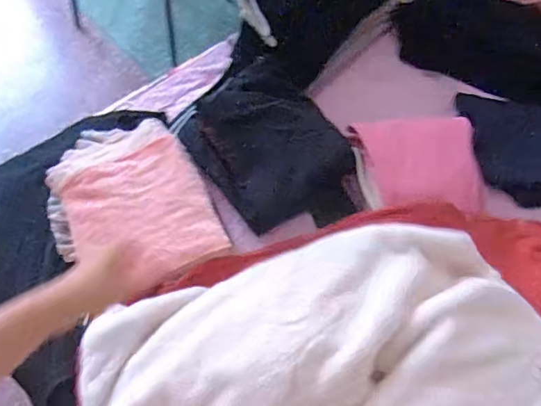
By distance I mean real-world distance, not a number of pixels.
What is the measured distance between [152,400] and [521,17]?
1228 millimetres

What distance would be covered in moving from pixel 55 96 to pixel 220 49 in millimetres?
763

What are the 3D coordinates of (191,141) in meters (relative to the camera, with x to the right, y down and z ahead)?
(-0.157, -0.122, 0.964)

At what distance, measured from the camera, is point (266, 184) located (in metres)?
0.936

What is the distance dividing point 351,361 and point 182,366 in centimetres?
23.6

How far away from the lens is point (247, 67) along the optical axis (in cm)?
100.7

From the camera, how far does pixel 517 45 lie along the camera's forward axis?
1227 mm

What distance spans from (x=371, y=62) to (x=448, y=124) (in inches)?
10.91

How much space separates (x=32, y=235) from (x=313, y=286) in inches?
20.55

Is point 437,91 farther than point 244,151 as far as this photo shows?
Yes

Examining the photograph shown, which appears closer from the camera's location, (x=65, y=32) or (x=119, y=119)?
(x=119, y=119)

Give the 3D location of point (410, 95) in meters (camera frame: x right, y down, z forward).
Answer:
(0.328, -0.252, 1.141)

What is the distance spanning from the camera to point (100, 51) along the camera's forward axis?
178.0 cm

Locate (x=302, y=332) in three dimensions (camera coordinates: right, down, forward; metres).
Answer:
(0.046, 0.187, 0.700)

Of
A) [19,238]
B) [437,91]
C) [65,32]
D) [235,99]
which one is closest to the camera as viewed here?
[19,238]

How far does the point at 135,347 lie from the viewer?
0.748 m

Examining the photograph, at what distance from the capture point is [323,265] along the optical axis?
2.506ft

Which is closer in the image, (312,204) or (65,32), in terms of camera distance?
(312,204)

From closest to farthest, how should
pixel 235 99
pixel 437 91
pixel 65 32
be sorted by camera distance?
pixel 235 99
pixel 437 91
pixel 65 32

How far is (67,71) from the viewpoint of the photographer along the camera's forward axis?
5.648 feet

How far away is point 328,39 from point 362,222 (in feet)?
1.495

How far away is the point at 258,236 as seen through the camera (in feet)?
3.046

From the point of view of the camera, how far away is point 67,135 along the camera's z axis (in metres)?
1.012
